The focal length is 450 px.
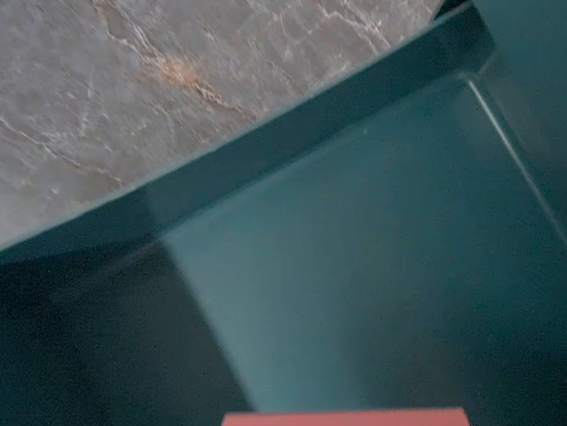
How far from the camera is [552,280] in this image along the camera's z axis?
185 mm

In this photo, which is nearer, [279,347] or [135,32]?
[279,347]

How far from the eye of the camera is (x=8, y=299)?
156mm

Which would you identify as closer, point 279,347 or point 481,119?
point 279,347

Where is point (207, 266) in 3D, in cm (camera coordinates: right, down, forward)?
(-2.8, 2.0, 18.2)

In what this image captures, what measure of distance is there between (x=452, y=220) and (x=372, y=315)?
5.3 cm

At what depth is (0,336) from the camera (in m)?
0.141

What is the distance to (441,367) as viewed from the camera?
0.176m

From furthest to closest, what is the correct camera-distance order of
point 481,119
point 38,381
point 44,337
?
point 481,119 → point 44,337 → point 38,381

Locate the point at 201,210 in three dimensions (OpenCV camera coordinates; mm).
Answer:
(-31, -1, 183)

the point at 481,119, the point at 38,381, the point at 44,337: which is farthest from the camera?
the point at 481,119

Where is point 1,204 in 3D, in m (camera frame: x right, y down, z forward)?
(-0.104, -0.003, 0.184)

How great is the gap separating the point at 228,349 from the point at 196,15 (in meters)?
0.134

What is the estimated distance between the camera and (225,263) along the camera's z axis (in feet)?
0.599

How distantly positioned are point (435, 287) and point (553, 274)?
56mm

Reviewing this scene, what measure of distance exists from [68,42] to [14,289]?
99mm

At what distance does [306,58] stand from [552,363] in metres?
0.165

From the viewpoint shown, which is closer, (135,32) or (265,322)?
(265,322)

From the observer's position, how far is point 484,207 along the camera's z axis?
191mm

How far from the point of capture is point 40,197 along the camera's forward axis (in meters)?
0.185

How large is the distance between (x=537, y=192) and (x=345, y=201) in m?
0.090

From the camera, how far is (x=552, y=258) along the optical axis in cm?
18.7

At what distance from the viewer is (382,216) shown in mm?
188
